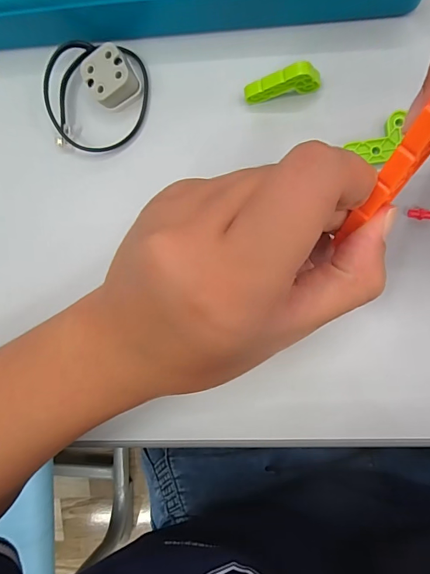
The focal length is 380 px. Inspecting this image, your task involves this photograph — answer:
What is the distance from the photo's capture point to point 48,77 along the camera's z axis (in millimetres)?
212

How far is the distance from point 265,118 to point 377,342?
13.9 centimetres

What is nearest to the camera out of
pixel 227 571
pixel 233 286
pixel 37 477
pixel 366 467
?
pixel 233 286

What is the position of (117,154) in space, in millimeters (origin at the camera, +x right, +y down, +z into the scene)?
(-58, -79, 228)

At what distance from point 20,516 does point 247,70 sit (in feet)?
1.99

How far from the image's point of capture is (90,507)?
3.032 ft

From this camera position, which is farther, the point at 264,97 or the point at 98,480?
the point at 98,480

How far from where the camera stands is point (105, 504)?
923 millimetres

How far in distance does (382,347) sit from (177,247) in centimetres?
15.6

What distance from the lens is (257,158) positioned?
0.712 ft

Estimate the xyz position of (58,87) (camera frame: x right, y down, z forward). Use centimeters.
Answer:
(-8.8, -11.3, 21.6)

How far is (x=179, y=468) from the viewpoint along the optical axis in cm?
38.6

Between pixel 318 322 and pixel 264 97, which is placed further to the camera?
pixel 264 97

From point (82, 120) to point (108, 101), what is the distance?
0.03 metres

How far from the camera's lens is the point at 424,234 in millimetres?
203

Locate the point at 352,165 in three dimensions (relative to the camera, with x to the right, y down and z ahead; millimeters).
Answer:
(35, -31, 98)

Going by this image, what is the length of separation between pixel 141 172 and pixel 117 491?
2.731ft

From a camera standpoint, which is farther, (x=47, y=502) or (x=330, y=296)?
(x=47, y=502)

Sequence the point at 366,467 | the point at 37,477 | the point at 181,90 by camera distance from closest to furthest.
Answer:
the point at 181,90 < the point at 366,467 < the point at 37,477

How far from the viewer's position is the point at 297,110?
0.21 metres

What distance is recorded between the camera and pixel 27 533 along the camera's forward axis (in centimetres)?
53.2

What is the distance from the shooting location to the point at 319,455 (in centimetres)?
35.9
